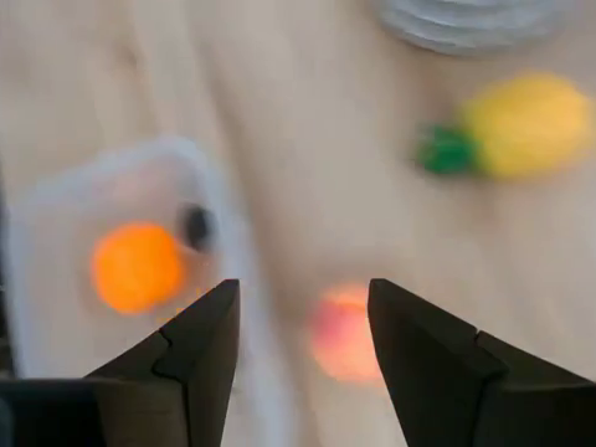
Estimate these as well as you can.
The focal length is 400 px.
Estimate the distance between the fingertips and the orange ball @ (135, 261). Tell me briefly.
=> approx 149 mm
